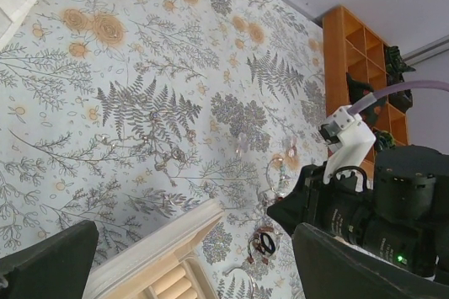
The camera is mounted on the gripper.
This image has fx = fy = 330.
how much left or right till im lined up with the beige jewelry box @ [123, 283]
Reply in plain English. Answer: To be in line with the beige jewelry box @ [123, 283], the fingertips should slide 55 mm left.
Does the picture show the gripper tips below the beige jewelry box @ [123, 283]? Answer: No.
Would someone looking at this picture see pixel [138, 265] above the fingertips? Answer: No.
